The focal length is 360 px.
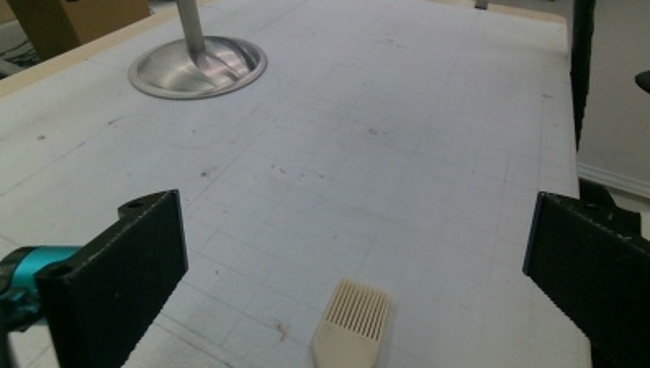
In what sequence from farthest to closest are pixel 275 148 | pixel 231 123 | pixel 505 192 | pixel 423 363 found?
1. pixel 231 123
2. pixel 275 148
3. pixel 505 192
4. pixel 423 363

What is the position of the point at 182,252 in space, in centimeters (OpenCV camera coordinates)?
(-3.8, 1.8, 9.4)

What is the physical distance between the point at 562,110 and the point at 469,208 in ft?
0.61

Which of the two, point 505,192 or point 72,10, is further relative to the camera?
point 72,10

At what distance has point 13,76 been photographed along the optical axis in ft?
1.29

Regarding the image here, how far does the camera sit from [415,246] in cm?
22.8

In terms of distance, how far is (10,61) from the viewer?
1.63 meters

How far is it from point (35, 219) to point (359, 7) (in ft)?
1.62

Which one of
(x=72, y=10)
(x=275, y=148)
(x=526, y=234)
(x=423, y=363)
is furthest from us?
(x=72, y=10)

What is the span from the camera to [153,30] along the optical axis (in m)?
0.46

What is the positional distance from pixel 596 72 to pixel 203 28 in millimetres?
2022

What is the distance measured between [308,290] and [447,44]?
0.38 meters

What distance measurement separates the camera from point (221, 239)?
226 mm

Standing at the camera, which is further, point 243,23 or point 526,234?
point 243,23

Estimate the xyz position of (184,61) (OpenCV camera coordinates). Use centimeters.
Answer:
(-15.5, -13.6, 38.8)

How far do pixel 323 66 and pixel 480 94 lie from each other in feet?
0.56

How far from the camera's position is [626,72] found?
177.9 cm

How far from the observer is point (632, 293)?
66 millimetres

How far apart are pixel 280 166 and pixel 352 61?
196 mm

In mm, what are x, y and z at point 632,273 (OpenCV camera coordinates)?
(57, 17, 66)

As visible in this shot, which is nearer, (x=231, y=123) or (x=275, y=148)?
(x=275, y=148)

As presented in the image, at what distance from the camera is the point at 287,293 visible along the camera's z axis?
201 mm

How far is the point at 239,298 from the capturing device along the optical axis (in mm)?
198
